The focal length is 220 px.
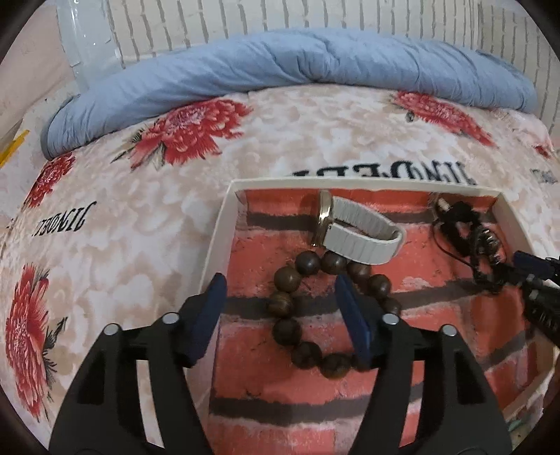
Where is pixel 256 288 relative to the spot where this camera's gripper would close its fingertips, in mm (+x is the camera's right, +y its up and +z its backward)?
(-17, -15, -29)

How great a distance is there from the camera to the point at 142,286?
16.2 centimetres

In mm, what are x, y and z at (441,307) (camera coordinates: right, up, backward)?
(131, -69, -130)

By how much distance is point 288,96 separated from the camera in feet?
1.32

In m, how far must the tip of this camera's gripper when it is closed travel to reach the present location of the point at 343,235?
0.05

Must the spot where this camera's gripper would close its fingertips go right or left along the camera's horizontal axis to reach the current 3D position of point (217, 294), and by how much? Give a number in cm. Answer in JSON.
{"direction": "left", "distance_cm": 2.9}

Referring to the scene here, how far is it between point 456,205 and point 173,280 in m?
0.29

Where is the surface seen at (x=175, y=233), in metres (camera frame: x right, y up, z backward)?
(-0.102, -0.011, -0.196)

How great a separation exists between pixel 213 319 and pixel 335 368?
78 millimetres

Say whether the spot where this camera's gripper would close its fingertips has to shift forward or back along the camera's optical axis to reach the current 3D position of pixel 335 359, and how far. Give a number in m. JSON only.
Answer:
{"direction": "back", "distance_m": 0.023}

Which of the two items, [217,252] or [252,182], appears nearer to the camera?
[217,252]

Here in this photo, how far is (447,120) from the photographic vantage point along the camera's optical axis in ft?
1.10

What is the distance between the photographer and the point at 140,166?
290 millimetres

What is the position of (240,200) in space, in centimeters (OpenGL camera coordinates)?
(-3.7, 2.1, -20.3)

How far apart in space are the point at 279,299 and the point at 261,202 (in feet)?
0.32

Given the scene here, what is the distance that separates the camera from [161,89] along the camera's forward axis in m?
0.39

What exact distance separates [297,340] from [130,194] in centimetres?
27.7

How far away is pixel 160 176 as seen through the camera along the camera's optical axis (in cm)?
26.3

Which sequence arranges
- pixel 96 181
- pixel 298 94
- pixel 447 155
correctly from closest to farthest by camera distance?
pixel 447 155, pixel 96 181, pixel 298 94

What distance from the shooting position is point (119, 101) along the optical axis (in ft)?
1.27

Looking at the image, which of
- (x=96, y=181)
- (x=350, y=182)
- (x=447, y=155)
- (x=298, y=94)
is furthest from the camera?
(x=298, y=94)

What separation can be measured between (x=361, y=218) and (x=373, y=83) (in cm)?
46.0

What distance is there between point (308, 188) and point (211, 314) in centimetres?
13.9

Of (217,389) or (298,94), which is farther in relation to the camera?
(298,94)

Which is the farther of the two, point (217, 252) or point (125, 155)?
point (125, 155)

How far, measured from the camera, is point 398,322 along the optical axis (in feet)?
0.22

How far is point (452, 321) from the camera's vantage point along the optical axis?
0.12 meters
